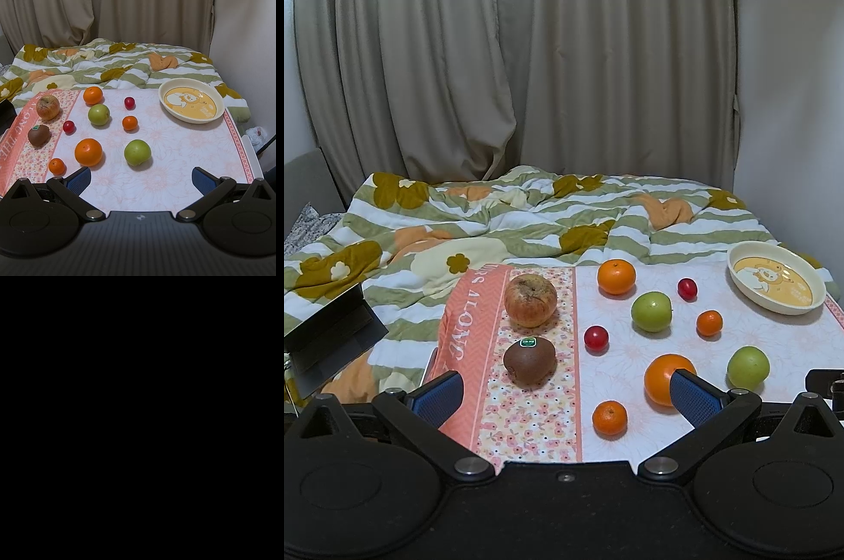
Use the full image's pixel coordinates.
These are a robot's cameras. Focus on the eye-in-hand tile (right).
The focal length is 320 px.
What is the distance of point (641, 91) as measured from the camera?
132.3 centimetres

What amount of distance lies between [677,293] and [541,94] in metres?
1.231

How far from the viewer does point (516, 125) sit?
1386 mm

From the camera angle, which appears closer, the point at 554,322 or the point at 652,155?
the point at 554,322

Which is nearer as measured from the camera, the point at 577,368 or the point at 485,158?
the point at 577,368

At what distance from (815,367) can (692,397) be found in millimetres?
383

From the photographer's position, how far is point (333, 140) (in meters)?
1.220

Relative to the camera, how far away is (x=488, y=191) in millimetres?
1228

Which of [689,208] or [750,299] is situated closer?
[750,299]

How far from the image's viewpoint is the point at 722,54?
112.4 centimetres

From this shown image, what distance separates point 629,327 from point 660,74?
1.373 meters

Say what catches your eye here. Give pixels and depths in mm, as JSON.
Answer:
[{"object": "green-striped flowered quilt", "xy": [525, 224], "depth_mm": 1041}, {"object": "kiwi", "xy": [529, 360], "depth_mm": 346}, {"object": "small orange", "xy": [609, 417], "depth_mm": 293}]

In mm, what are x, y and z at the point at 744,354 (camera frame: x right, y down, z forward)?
(206, 83, 320)

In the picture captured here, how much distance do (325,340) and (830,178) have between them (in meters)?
1.614

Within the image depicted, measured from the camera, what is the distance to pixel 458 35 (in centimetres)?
103.6

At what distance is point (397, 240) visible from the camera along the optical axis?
95.5 centimetres

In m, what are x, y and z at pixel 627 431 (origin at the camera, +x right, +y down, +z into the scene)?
(0.066, 0.156, 0.303)

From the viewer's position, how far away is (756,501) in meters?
0.041
